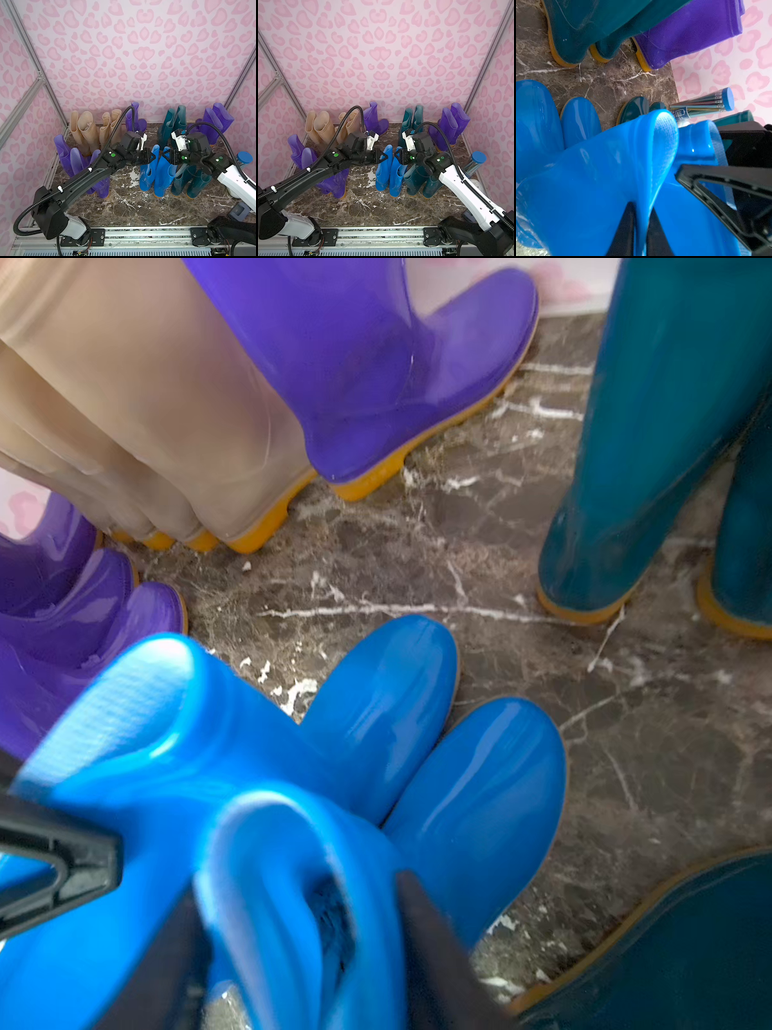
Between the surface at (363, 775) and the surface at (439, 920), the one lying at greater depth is the surface at (363, 775).
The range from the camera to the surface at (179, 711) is 10 centimetres.
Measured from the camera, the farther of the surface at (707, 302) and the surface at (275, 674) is the surface at (275, 674).
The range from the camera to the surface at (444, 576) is 38 centimetres.
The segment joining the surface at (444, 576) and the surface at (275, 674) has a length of 17 centimetres.
